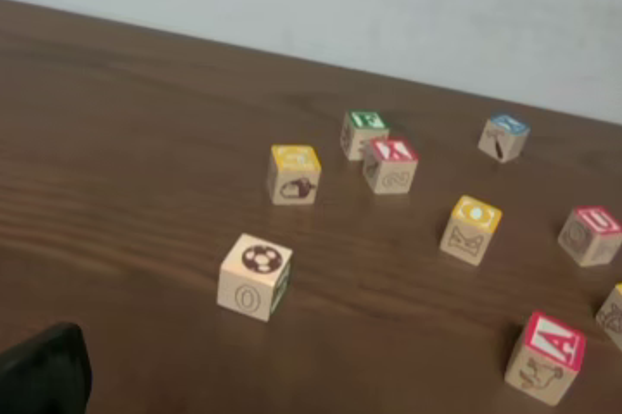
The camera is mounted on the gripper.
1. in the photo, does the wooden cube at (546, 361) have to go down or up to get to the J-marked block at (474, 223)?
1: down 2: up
2: up
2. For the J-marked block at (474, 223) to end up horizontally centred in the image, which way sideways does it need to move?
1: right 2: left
2: left
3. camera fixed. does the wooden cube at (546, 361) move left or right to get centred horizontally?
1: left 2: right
1: left
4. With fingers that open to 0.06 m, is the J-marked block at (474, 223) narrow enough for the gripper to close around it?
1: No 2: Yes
2: Yes
